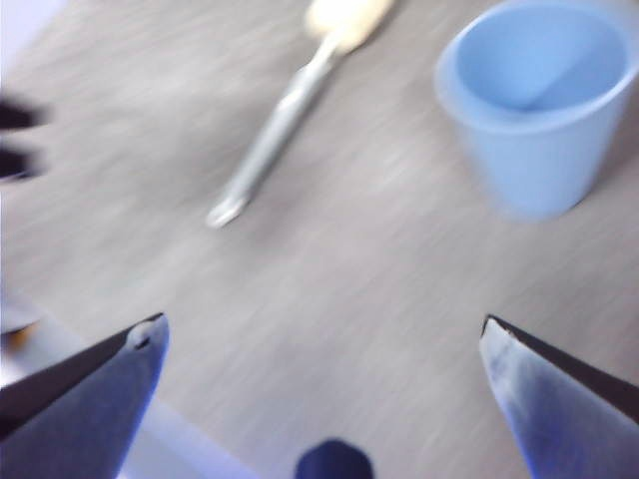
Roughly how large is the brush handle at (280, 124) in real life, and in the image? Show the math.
Actual size ~ 19.1 cm
Edge pixels: (218, 227), (331, 42)
Size in the image = sqrt((331 - 218)**2 + (227 - 42)**2) = 217 px
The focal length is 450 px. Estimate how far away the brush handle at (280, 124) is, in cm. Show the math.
Distance from the camera = focal length * actual size / size in the image = 450 * 19.1 / 217 = 39.6 cm
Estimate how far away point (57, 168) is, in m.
0.50
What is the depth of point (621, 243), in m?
0.26
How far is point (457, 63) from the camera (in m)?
0.23
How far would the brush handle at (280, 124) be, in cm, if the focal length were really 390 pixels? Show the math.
Distance from the camera = focal length * actual size / size in the image = 390 * 19.1 / 217 = 34.3 cm
